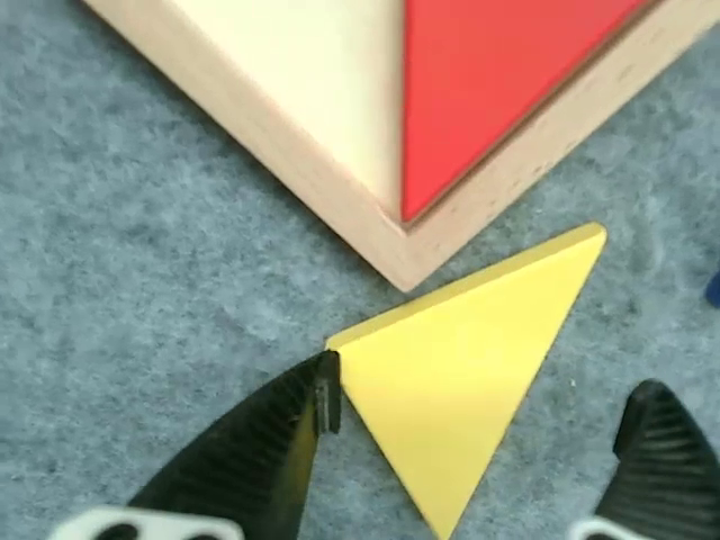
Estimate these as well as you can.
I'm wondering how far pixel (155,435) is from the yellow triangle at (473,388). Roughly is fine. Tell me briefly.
The distance from the yellow triangle at (473,388) to pixel (155,435) is 87 mm.
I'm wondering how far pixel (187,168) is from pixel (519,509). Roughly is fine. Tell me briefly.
The distance from pixel (519,509) to pixel (187,168) is 128 mm.
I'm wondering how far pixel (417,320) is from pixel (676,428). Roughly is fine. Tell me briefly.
The distance from pixel (676,428) to pixel (417,320) is 53 mm.
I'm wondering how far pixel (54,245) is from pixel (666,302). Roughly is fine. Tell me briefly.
The distance from pixel (666,302) to pixel (54,245) is 144 mm.
